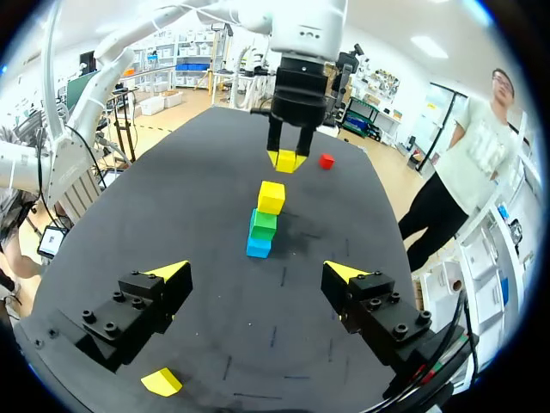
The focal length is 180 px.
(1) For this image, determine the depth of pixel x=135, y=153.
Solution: 1622mm
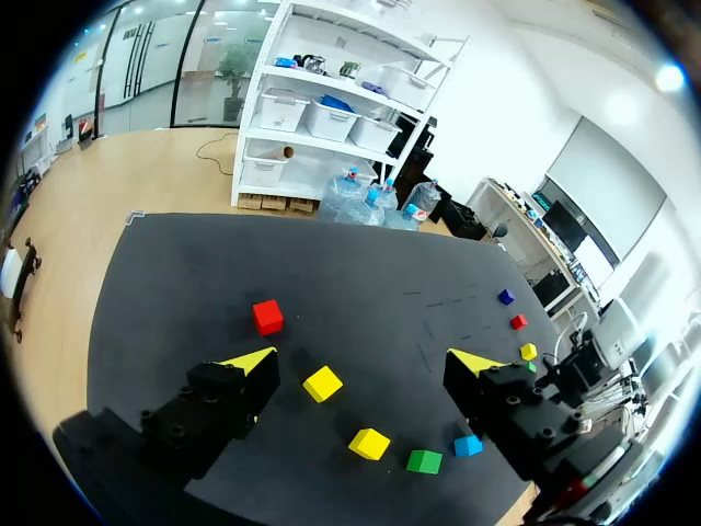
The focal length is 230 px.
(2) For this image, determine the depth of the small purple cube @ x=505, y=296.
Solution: 541mm
